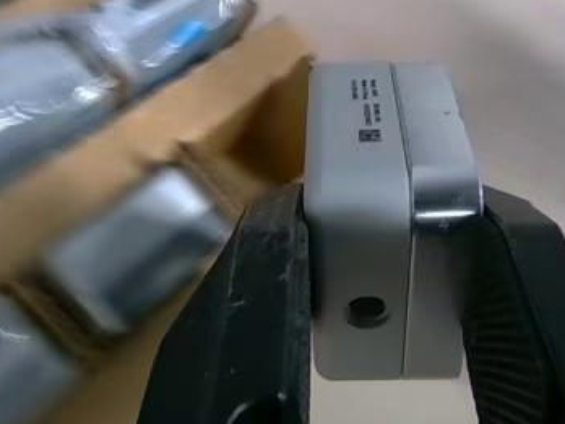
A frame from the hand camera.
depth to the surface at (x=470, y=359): 3 inches.
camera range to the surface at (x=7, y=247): 5 inches.
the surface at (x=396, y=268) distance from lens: 3 inches.
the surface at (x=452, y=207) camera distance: 3 inches.
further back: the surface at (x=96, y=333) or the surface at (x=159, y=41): The surface at (x=159, y=41).
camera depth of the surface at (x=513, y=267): 3 inches.
